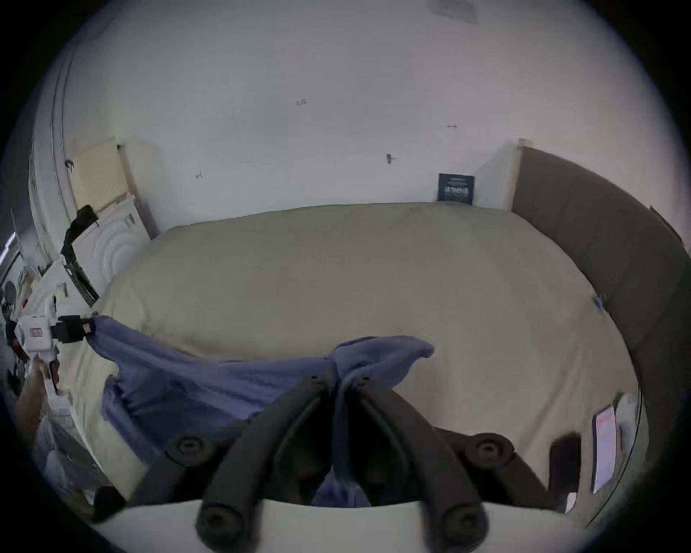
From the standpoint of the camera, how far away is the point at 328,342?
0.324 meters

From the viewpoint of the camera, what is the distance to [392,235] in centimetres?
57.3

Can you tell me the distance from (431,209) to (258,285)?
0.651 metres

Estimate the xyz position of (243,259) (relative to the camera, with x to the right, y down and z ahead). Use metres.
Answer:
(-0.304, -0.053, 0.562)

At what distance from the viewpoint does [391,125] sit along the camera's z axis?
659 millimetres

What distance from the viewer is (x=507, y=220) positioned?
592mm

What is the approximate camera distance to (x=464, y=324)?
12.22 inches

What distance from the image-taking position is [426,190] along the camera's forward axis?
0.816 meters

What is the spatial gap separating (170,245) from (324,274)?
3.010 feet

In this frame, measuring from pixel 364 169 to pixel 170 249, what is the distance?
3.219 ft

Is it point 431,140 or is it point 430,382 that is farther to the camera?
point 431,140

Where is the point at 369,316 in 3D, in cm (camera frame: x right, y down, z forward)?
(4.1, 7.0, 35.5)

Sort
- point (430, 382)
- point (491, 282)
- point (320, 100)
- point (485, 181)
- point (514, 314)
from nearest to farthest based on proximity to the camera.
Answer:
point (430, 382) → point (514, 314) → point (491, 282) → point (320, 100) → point (485, 181)

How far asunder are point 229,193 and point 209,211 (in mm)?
196

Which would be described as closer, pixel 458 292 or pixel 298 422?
pixel 298 422

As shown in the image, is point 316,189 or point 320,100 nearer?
point 320,100

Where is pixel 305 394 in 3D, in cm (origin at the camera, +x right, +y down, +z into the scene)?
(-1.7, 4.8, 7.5)

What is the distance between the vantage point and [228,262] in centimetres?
56.1

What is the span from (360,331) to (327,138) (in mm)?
770

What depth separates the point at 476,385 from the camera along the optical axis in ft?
0.751

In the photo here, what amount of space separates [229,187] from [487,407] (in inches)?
47.98

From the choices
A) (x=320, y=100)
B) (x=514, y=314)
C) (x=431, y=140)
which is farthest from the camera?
(x=431, y=140)

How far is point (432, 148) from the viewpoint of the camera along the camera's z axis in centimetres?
69.4
